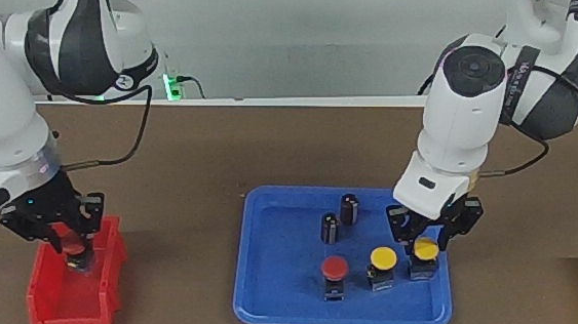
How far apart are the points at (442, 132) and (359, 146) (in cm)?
45.5
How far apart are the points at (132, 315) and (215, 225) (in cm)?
20.5
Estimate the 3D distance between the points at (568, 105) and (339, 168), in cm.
48.7
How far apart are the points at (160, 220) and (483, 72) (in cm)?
61.5
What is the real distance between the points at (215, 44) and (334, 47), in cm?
35.8
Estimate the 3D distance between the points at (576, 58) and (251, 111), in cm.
65.9
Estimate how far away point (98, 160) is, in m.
1.151
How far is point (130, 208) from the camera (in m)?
1.087
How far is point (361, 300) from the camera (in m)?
0.991
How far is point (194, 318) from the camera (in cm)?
96.8
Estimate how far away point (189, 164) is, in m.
1.145
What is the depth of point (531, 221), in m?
1.084
